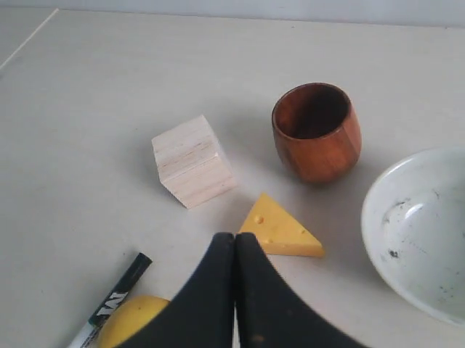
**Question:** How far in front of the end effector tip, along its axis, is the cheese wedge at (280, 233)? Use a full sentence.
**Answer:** Moving straight along its axis, the tool tip reaches the level of the cheese wedge at (280, 233) after 16.3 centimeters.

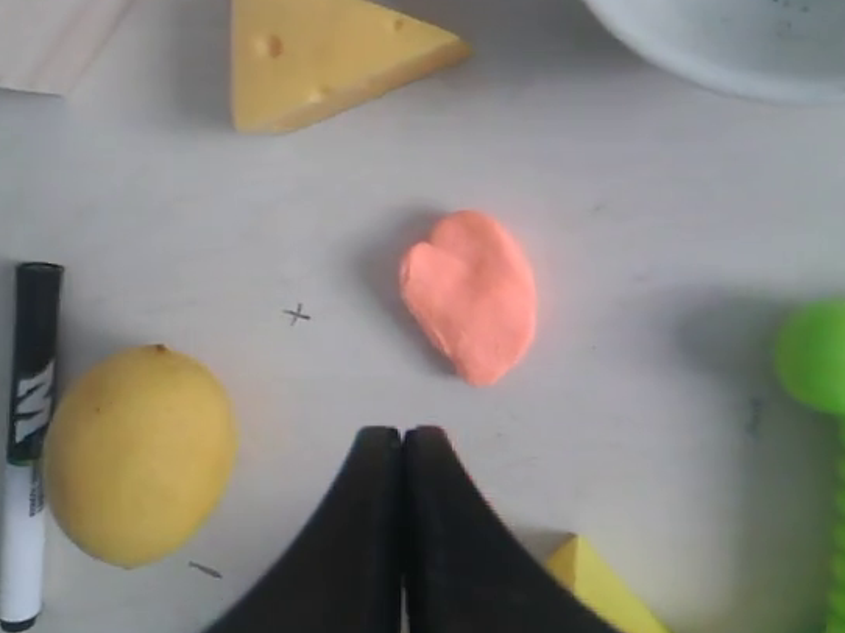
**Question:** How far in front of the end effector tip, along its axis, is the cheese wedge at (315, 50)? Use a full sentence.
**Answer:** Moving straight along its axis, the tool tip reaches the level of the cheese wedge at (315, 50) after 13.7 centimeters.

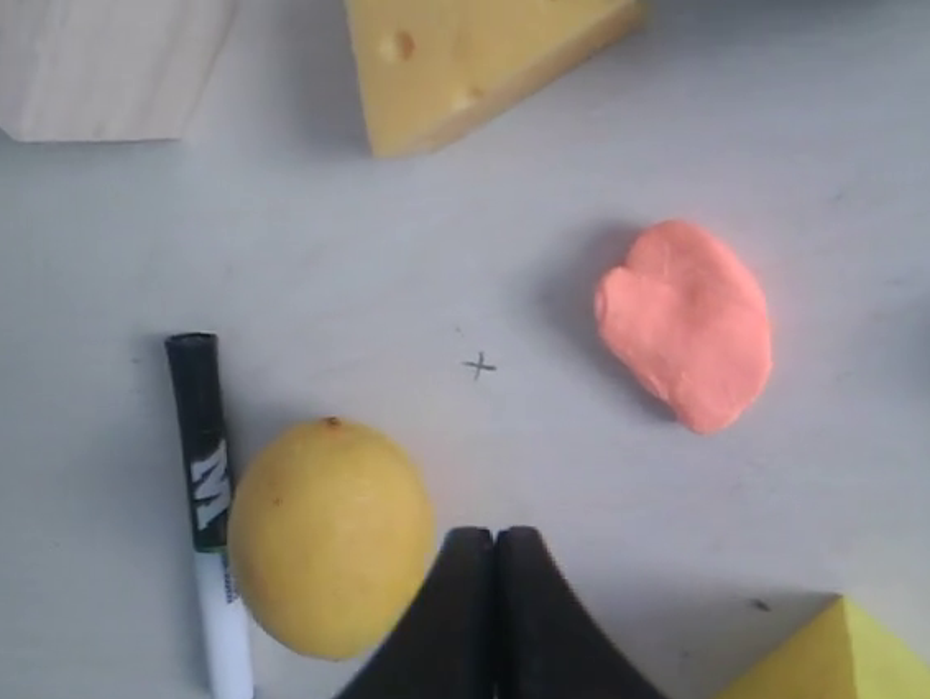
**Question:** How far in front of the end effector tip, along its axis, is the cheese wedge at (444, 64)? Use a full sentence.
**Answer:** Moving straight along its axis, the tool tip reaches the level of the cheese wedge at (444, 64) after 10.8 centimeters.

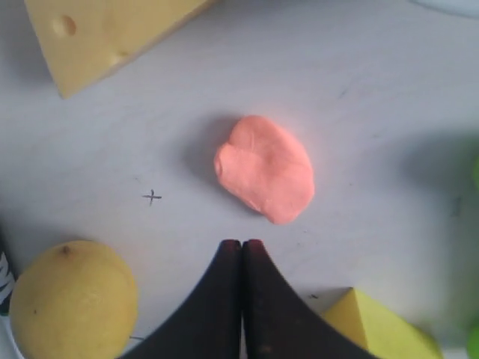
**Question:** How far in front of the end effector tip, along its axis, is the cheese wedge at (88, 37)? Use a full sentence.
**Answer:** Moving straight along its axis, the tool tip reaches the level of the cheese wedge at (88, 37) after 4.3 centimeters.

